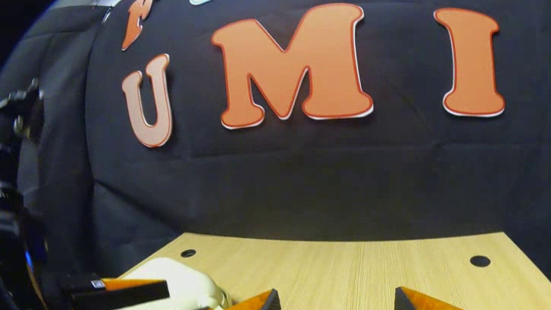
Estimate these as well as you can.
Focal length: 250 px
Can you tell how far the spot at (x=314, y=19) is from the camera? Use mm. ~456 millimetres.
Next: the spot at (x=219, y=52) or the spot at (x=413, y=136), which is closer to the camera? The spot at (x=413, y=136).
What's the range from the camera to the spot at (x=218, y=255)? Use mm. ~652 millimetres.
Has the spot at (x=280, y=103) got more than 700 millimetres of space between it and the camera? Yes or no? No.
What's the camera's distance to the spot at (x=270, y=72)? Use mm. ~519 millimetres.
